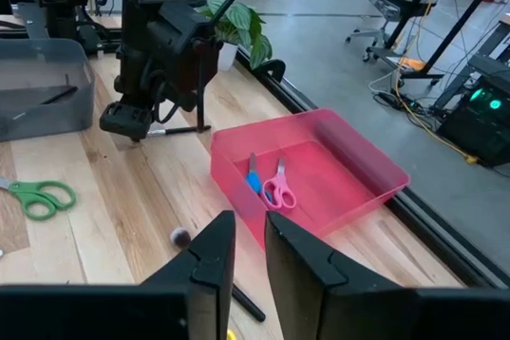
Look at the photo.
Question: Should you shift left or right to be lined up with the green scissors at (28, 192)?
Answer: left

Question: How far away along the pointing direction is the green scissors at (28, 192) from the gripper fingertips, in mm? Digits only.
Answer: 243

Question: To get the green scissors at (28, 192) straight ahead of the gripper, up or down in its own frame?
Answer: down

